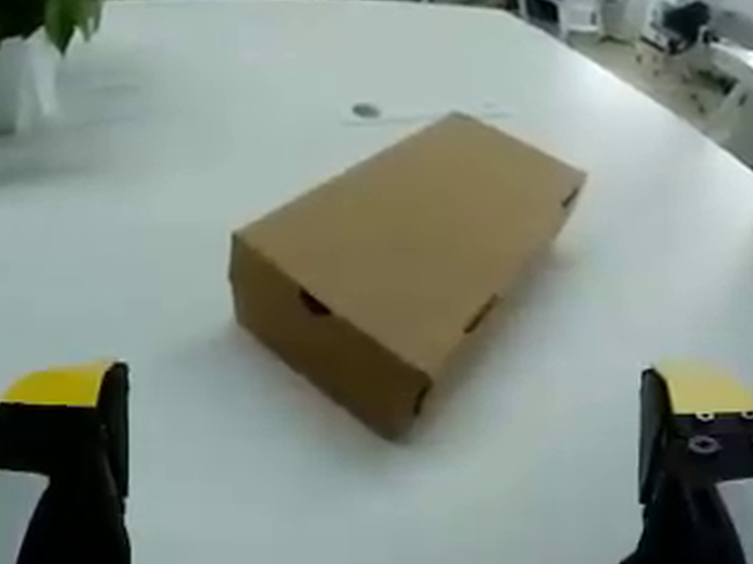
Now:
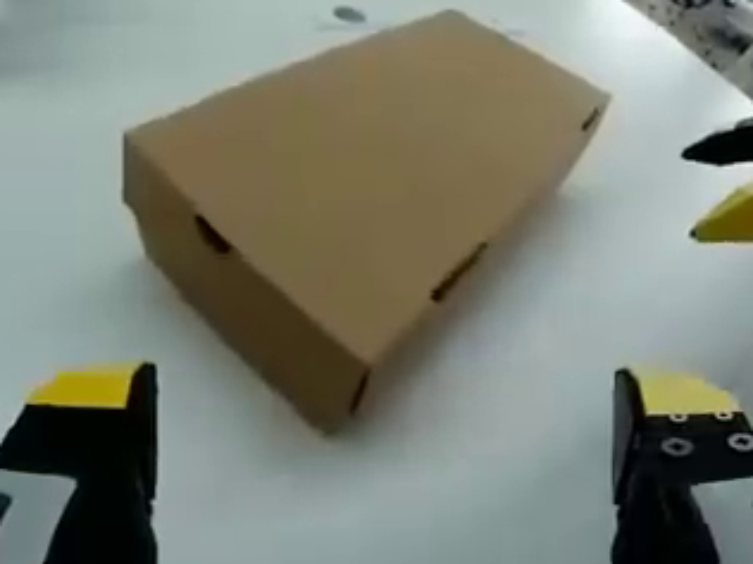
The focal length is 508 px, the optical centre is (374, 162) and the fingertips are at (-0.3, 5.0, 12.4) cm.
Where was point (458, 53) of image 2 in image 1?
[468, 153]
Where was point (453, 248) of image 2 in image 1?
[476, 297]
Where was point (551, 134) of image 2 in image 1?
[540, 210]
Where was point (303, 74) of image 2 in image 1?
[355, 182]
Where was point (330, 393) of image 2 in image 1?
[395, 407]
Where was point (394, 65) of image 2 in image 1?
[420, 169]
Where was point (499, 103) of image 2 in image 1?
[500, 193]
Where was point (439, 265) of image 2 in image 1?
[468, 309]
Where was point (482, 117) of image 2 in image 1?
[489, 206]
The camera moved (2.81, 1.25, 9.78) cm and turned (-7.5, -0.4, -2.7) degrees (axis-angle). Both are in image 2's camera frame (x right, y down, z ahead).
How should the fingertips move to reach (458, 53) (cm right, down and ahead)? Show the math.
Match in image 1: (468, 153)
Lens distortion: too large to triangulate
Estimated depth ~ 34.8 cm
Right of the camera ~ 5.9 cm
Down from the camera ~ -7.7 cm
From the fingertips = (right, down, depth) - fingertips = (5.9, -7.7, 34.8) - (-0.3, 5.0, 12.4) = (6.2, -12.7, 22.4) cm
Between the fingers? no
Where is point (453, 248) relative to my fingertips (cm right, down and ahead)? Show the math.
Match in image 1: (476, 297)
Lens distortion: too large to triangulate
Estimated depth ~ 20.8 cm
Right of the camera = (x - centre x) * depth / focal length = (453 - 374) * 20.8 / 508 = 3.2 cm
Down from the camera = (y - centre y) * depth / focal length = (248 - 162) * 20.8 / 508 = 3.5 cm
From the fingertips = (right, down, depth) - fingertips = (3.2, 3.5, 20.8) - (-0.3, 5.0, 12.4) = (3.5, -1.5, 8.4) cm
Between the fingers? no
